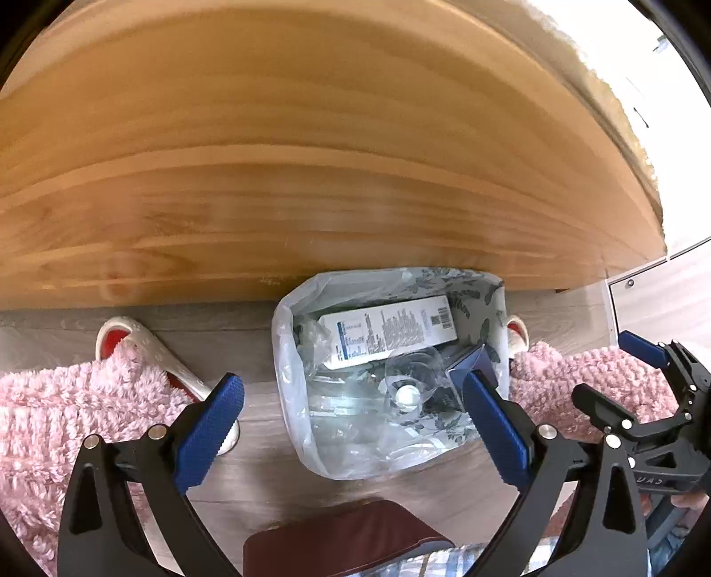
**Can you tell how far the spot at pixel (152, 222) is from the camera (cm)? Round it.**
13 centimetres

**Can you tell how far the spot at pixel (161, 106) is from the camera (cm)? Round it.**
6 centimetres

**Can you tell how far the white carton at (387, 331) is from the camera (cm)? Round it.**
35 centimetres

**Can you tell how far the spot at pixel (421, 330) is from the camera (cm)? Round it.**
37 centimetres

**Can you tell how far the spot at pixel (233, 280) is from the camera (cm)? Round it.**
25 centimetres

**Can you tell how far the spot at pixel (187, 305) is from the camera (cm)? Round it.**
36 centimetres

